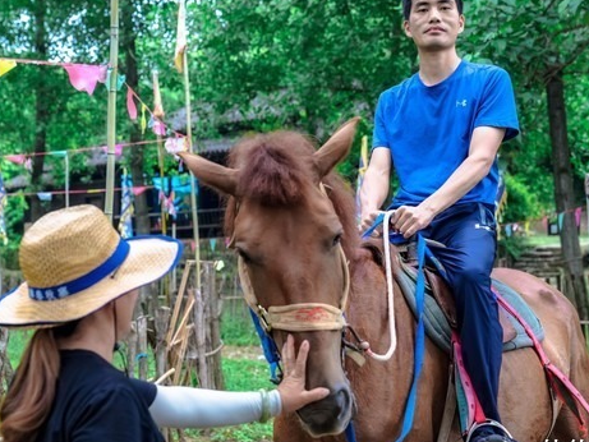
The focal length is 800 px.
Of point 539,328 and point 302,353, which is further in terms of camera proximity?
point 539,328

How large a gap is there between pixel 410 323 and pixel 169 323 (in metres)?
4.07

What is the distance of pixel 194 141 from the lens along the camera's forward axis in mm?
16512

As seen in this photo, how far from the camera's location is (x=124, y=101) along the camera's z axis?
18.5 m

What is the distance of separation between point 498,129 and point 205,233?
20536 mm

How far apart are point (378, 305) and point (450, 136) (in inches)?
35.6

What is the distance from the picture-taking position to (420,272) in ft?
10.4

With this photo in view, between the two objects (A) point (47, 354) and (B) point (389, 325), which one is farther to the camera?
(B) point (389, 325)

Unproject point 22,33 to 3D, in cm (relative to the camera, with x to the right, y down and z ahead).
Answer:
(-653, -450, 1938)

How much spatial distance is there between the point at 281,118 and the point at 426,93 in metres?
11.8

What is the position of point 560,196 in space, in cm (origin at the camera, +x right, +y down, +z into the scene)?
(439, -41, 1312)

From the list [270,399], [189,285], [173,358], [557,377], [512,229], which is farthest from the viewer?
[512,229]

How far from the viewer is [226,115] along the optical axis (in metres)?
16.8

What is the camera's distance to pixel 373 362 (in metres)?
2.89

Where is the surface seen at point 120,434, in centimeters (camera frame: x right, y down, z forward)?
(-36, 45, 170)

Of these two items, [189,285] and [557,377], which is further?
[189,285]

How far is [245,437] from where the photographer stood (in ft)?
27.0

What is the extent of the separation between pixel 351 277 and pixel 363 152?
10133 mm

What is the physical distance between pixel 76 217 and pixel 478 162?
1.84 meters

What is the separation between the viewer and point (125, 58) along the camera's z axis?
1813 centimetres

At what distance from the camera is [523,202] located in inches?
1010

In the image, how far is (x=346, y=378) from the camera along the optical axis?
2.54m

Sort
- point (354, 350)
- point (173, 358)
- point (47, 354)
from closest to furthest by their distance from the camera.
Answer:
point (47, 354) < point (354, 350) < point (173, 358)
